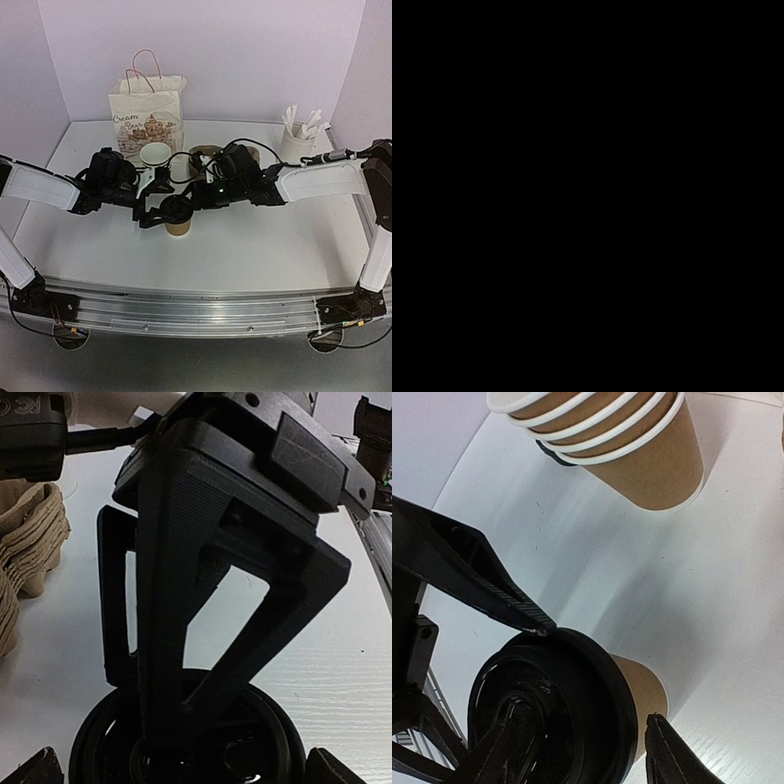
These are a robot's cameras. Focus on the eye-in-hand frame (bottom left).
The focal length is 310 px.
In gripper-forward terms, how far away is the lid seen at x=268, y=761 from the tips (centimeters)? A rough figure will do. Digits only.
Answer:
1
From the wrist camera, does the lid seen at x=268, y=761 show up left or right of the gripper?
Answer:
right
